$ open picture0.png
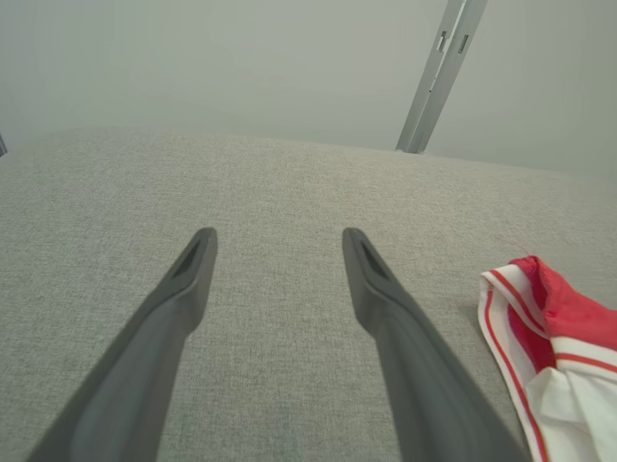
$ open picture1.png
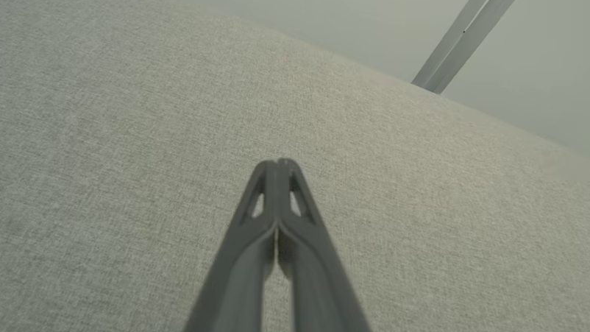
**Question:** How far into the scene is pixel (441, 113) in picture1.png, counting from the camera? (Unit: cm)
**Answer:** Around 40.7 centimetres

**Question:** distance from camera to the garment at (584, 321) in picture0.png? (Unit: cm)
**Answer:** Around 19.2 centimetres

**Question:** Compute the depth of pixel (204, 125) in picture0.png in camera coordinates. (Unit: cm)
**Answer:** Around 68.8 centimetres

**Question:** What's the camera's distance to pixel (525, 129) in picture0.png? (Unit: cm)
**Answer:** Around 79.1 centimetres

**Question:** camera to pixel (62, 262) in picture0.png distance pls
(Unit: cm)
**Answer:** Around 19.6 centimetres

